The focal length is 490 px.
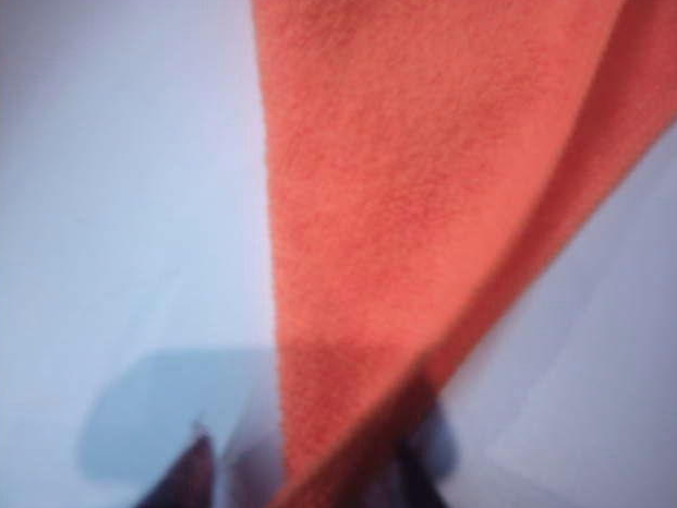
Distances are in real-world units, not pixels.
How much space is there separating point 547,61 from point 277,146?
0.074m

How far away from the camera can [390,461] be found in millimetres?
110

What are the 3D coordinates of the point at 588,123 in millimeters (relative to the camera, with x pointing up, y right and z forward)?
(33, 63, 125)

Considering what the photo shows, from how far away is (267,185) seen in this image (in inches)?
5.10

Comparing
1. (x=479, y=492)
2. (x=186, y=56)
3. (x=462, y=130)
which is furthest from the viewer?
(x=186, y=56)

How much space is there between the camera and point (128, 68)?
156mm

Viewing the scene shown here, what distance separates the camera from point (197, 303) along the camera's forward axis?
0.125 m

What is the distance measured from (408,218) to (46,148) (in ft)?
0.355

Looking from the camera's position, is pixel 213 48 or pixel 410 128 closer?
pixel 410 128

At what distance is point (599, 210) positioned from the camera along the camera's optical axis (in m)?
0.126

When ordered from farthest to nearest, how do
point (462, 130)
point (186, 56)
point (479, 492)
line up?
point (186, 56), point (462, 130), point (479, 492)

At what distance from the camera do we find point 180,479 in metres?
0.083

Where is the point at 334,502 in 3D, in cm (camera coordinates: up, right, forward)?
(-5.3, -0.1, 10.6)

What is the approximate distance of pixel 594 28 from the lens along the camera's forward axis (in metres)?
0.129

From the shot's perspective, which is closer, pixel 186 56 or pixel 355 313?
pixel 355 313

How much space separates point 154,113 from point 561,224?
0.388ft

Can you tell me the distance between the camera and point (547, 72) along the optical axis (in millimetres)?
129

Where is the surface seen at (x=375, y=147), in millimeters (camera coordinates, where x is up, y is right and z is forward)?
(27, 9, 127)

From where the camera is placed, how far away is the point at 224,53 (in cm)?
15.5

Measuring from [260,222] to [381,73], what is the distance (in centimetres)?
5.1

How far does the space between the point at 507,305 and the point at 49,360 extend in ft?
0.370

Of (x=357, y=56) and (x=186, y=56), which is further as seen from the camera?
(x=186, y=56)

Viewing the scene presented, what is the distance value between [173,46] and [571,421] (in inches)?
6.05
